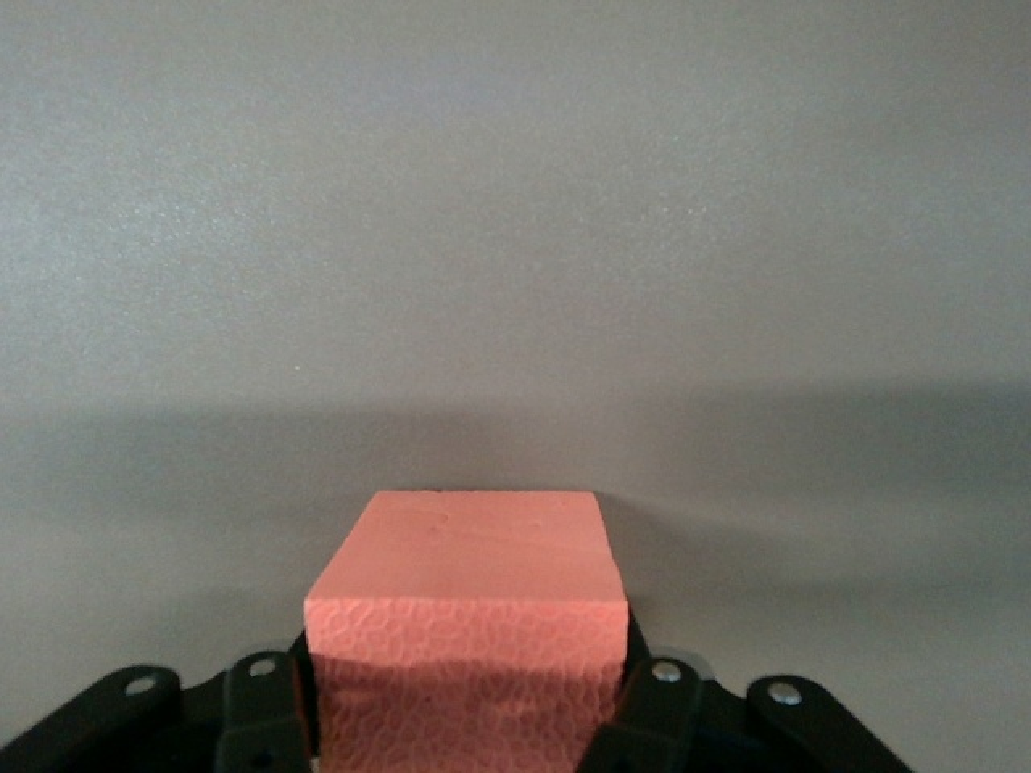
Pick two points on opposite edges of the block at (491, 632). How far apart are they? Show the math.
Physical size ≈ 5.9 cm
Edges: (308, 632), (625, 632)
Size in the image = 625 − 308 = 317 px
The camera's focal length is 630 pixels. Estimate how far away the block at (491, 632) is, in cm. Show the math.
Depth = focal length × physical size ÷ size in the image = 630 × 5.9 ÷ 317 = 11.7 cm
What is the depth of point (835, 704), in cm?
10.4
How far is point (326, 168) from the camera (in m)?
0.161
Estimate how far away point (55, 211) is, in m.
0.162
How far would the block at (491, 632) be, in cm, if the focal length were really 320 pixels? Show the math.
Depth = focal length × physical size ÷ size in the image = 320 × 5.9 ÷ 317 = 6.0 cm
